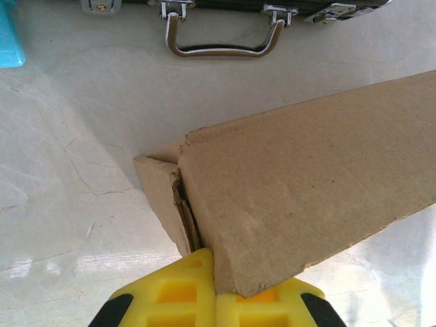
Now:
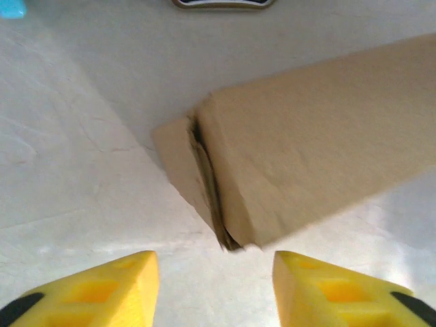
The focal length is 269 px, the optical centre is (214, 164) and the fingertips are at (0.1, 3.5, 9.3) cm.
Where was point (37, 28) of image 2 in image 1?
[34, 74]
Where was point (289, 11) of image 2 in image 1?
[283, 58]
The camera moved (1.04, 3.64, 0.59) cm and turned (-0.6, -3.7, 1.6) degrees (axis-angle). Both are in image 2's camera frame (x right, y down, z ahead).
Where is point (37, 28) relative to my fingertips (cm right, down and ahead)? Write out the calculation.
Match in image 1: (34, 74)
Lens distortion: small
Without the rotation = (34, 74) rotated by (0.6, 3.7, -1.6) degrees = (55, 79)
Disparity in y = 79 - 28 = 51 px
Pixels from centre = 79 - 164 = -85 px
Depth = (focal length * move down - pixels from centre * move ahead) / disparity = (269 * 3.64 - (-85) * 0.59) / 51 = (979.16 - (-50.15)) / 51 = 1029.31 / 51 = 20.2 cm
Right of the camera ~ -13.5 cm
Down from the camera ~ -10.4 cm
Offset = (right, down, depth) - fingertips = (-13.5, -10.4, 20.2) - (0.1, 3.5, 9.3) = (-13.6, -13.9, 10.9) cm
Between the fingers? no
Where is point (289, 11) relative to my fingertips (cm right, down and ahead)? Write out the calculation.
Match in image 1: (283, 58)
Lens distortion: small
Without the rotation = (283, 58) rotated by (0.6, 3.7, -1.6) degrees = (299, 51)
Disparity in y = 51 - 11 = 40 px
Pixels from centre = 51 - 164 = -113 px
Depth = (focal length * move down - pixels from centre * move ahead) / disparity = (269 * 3.64 - (-113) * 0.59) / 40 = (979.16 - (-66.67)) / 40 = 1045.83 / 40 = 26.1 cm
Right of the camera ~ 7.5 cm
Down from the camera ~ -15.0 cm
Offset = (right, down, depth) - fingertips = (7.5, -15.0, 26.1) - (0.1, 3.5, 9.3) = (7.4, -18.5, 16.8) cm
Between the fingers? no
